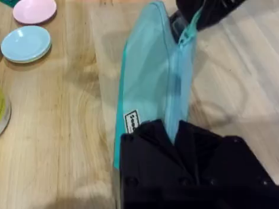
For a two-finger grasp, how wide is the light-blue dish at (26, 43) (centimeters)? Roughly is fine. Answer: 8
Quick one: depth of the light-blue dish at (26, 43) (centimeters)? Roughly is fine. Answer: 35
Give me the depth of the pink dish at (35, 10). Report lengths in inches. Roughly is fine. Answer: 16
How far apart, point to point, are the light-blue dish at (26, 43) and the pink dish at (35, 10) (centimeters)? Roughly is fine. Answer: 9
